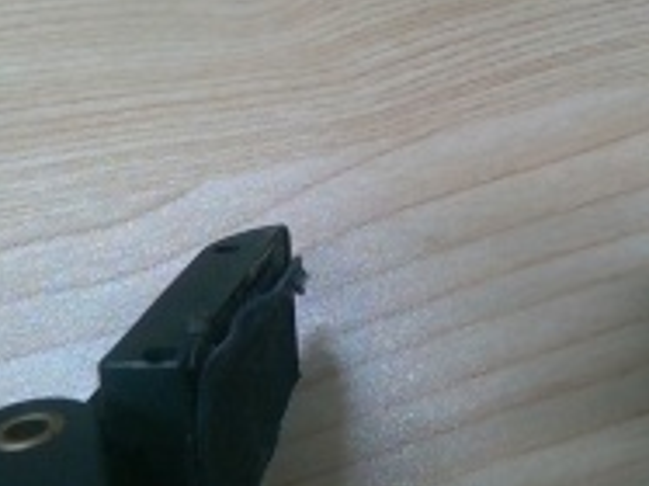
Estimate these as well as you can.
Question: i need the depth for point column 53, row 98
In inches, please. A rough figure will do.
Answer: 6

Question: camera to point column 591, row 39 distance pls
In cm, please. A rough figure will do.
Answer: 13

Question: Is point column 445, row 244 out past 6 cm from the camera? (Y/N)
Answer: Y

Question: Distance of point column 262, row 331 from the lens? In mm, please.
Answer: 83

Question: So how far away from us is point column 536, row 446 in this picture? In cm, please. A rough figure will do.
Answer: 10

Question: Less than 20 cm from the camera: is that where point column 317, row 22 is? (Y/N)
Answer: Y

